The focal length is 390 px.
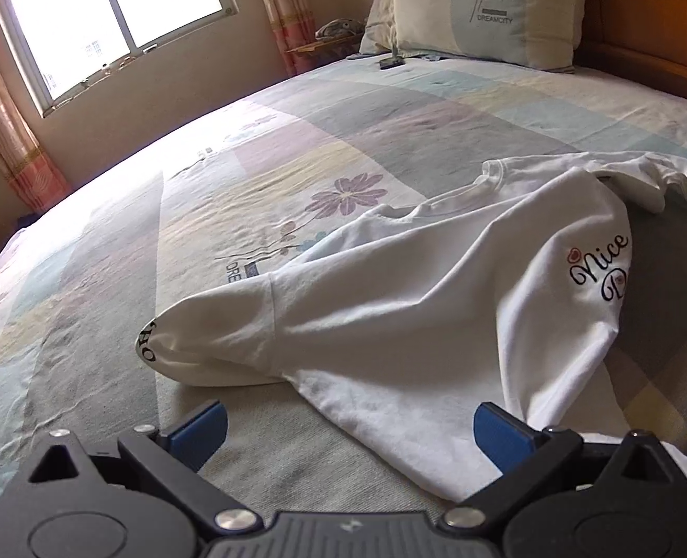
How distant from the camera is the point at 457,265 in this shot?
0.28 metres

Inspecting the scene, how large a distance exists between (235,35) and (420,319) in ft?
8.10

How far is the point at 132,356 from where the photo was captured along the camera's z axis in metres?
0.37

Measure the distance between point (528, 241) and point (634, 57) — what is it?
0.81 m

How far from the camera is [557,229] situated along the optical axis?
263mm

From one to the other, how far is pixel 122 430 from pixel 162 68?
2.39 m

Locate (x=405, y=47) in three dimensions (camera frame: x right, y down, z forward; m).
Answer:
(0.206, -0.802, 1.166)

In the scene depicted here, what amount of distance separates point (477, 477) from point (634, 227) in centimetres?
29.9

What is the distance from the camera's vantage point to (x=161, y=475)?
0.213 feet

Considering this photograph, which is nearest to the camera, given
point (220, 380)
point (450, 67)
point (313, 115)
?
point (220, 380)

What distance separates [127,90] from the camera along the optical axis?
6.347 feet

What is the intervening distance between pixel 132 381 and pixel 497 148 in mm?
534

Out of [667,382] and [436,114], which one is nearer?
[667,382]

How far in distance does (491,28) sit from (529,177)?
2.245 ft

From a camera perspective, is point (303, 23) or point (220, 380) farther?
point (303, 23)

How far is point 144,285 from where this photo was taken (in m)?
0.47

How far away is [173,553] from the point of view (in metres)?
0.04

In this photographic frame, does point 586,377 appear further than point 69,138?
No

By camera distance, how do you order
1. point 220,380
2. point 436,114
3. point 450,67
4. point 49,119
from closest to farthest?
point 220,380 < point 436,114 < point 450,67 < point 49,119

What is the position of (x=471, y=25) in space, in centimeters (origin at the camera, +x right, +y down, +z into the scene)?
(32.9, -67.9, 83.6)

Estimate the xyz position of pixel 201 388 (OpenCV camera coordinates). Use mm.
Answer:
(-121, 91, 308)

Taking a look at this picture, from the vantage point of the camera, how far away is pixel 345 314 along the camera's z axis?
0.982 ft

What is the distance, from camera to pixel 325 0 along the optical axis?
6.789ft
